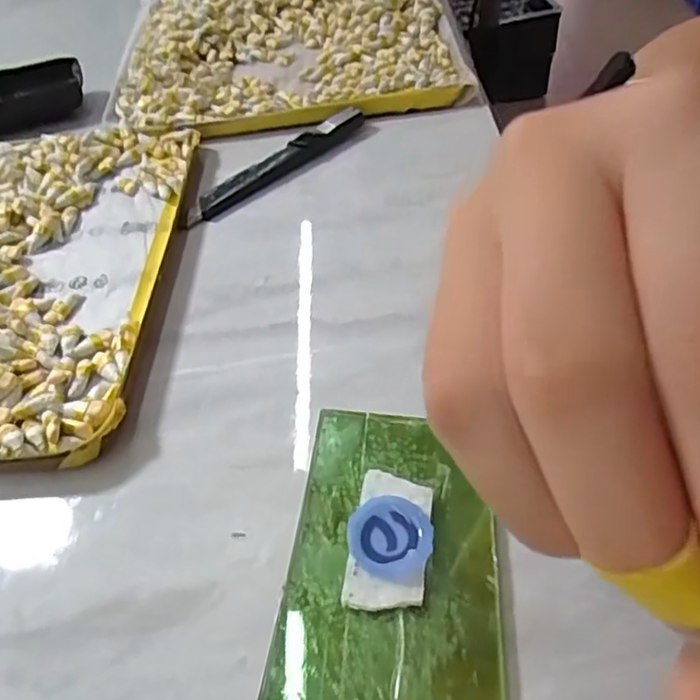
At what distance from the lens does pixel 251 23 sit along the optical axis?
0.488 meters

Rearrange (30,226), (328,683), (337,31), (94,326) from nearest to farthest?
1. (328,683)
2. (94,326)
3. (30,226)
4. (337,31)

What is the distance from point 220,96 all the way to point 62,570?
318 mm

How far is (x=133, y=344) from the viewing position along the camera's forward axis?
0.904 ft

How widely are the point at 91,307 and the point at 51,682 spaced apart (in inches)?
6.70

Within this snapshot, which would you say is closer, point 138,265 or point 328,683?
point 328,683

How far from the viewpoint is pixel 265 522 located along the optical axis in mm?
221

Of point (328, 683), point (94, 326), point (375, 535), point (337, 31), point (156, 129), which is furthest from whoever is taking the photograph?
point (337, 31)

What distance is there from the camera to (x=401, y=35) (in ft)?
1.487

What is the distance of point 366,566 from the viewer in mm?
199

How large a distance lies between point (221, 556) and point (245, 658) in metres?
0.035

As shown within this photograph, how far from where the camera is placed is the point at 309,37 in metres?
0.479

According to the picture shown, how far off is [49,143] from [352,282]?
225 millimetres

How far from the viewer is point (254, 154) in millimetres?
384

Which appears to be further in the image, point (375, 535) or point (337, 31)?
point (337, 31)

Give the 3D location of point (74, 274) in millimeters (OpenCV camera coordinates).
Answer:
(-142, -39, 320)

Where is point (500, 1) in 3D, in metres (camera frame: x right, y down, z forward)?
(0.389, -0.904, 1.651)

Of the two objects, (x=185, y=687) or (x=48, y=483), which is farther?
(x=48, y=483)

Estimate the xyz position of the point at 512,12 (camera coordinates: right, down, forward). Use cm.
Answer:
(42.4, -88.2, 166.2)

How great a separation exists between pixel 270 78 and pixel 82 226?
0.603 feet

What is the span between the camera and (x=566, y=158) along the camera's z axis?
3.90 inches

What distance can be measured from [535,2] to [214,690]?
1.791 meters

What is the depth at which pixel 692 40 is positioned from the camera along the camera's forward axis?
0.915ft
